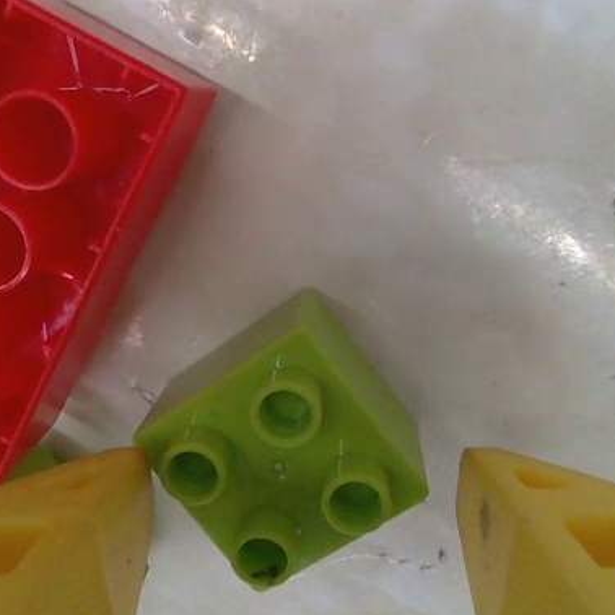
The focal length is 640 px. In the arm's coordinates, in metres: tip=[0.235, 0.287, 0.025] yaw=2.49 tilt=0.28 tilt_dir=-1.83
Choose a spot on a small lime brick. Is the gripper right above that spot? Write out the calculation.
Small lime brick: at (287, 448)
Where the gripper would land: (305, 479)
Error right in the picture ≈ -0.002 m
Error up in the picture ≈ 0.009 m
Picture right, in the arm's axes = (cos(yaw), sin(yaw)) = (cos(2.49), sin(2.49)) = (-0.795, 0.606)
Picture up, in the arm's axes = (-sin(yaw), cos(yaw)) = (-0.606, -0.795)
Move = error right × picture right + error up × picture up = -0.002 × (-0.795, 0.606) + 0.009 × (-0.606, -0.795) = (-0.004, -0.008) m
Target = tip + move = (0.235, 0.287) + (-0.004, -0.008) = (0.231, 0.279) m
Distance to move = √((-0.004)² + (-0.008)²) = 0.009 m
Lined up (within 0.02 m)? 0.009 < 0.02, so yes
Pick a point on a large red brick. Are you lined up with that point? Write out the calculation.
Large red brick: at (10, 215)
Where the gripper would land: (305, 479)
Error right in the picture ≈ -0.038 m
Error up in the picture ≈ 0.040 m
Picture right, in the arm's axes = (cos(yaw), sin(yaw)) = (cos(2.49), sin(2.49)) = (-0.795, 0.606)
Picture up, in the arm's axes = (-sin(yaw), cos(yaw)) = (-0.606, -0.795)
Move = error right × picture right + error up × picture up = -0.038 × (-0.795, 0.606) + 0.040 × (-0.606, -0.795) = (0.006, -0.055) m
Target = tip + move = (0.235, 0.287) + (0.006, -0.055) = (0.241, 0.232) m
Distance to move = √(0.006² + (-0.055)²) = 0.055 m
Lined up (within 0.02 m)? 0.055 ≥ 0.02, so no
